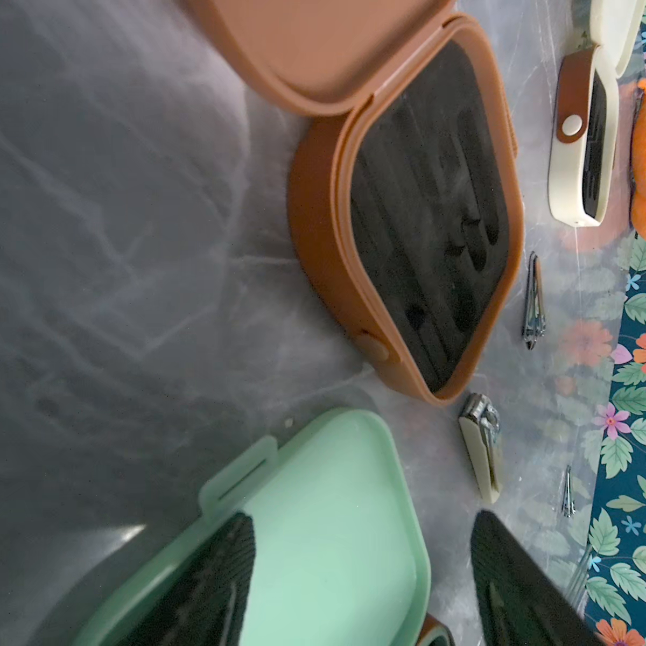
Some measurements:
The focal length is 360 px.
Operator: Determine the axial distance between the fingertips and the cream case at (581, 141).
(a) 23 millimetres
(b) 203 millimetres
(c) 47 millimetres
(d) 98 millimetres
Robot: (b) 203 millimetres
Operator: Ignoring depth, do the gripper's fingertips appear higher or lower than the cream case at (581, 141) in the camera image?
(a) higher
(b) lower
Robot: (b) lower
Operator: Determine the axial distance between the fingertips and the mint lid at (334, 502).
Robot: 23 millimetres
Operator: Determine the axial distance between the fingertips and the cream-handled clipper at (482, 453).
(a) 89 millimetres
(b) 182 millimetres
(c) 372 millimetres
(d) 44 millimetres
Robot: (a) 89 millimetres
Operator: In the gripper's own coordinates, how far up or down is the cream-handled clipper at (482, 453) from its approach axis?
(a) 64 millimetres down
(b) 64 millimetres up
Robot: (a) 64 millimetres down
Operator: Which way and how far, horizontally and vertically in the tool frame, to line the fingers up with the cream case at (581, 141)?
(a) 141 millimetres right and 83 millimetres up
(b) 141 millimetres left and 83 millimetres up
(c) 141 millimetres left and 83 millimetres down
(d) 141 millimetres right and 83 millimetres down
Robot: (a) 141 millimetres right and 83 millimetres up
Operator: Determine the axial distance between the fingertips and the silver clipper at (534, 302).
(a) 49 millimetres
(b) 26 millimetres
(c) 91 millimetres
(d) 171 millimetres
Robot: (d) 171 millimetres
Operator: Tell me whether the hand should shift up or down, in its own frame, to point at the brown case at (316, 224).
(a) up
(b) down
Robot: (a) up
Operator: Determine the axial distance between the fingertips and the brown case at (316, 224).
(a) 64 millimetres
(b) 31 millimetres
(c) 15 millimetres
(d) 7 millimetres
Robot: (b) 31 millimetres
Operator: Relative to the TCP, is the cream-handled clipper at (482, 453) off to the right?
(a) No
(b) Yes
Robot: (b) Yes
